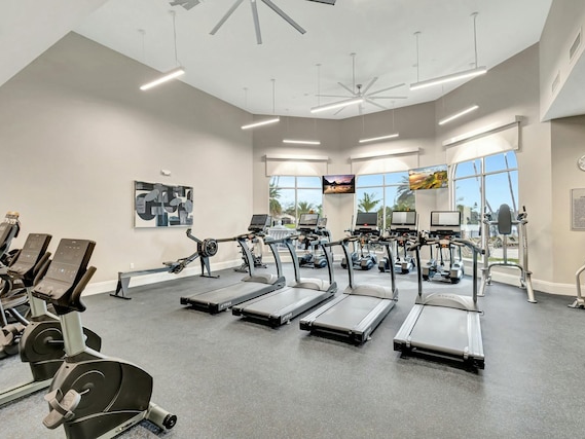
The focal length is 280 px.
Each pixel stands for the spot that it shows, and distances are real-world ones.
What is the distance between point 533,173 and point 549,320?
11.1ft

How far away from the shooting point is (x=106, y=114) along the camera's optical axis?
6.05 metres

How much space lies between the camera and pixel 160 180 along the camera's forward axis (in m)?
7.07

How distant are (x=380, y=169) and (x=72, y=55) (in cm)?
877

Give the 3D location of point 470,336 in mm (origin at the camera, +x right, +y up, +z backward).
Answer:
(1958, -1290, -3114)

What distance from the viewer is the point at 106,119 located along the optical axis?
19.9 feet

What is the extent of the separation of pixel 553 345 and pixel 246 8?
6.75 meters

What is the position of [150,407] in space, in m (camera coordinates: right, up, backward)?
(-1.01, -1.34, -2.03)

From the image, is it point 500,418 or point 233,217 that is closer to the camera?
point 500,418

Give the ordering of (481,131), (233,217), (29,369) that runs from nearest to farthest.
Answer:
(29,369) → (481,131) → (233,217)

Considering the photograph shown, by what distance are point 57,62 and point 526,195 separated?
32.4ft

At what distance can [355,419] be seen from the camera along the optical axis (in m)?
2.10

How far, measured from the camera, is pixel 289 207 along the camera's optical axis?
10524 millimetres

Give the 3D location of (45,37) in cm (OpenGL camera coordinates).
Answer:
(-260, 192, -301)

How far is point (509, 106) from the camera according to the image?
21.5 ft

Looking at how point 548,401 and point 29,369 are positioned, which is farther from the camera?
point 29,369

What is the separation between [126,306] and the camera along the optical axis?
490 centimetres

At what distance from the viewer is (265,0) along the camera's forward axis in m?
3.94

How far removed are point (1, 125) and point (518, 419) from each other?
300 inches

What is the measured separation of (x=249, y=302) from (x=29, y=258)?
2867mm

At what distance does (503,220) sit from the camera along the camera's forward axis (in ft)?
19.1

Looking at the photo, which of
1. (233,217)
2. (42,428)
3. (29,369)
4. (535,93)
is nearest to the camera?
(42,428)

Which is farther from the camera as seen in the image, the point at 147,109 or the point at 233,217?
the point at 233,217
